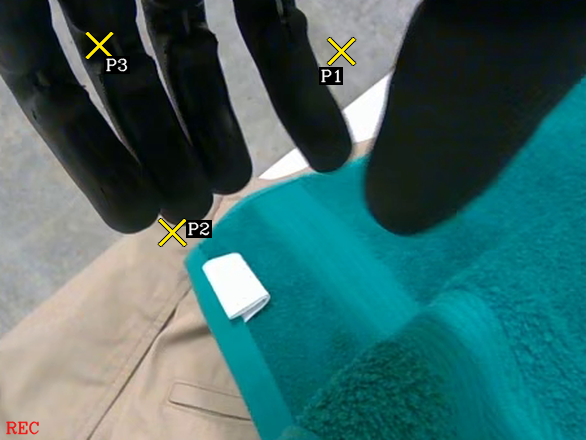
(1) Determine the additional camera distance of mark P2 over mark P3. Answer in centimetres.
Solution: around 25.7 centimetres
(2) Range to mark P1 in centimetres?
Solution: around 67.2 centimetres
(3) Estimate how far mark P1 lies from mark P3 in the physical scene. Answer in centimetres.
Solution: around 59.4 centimetres
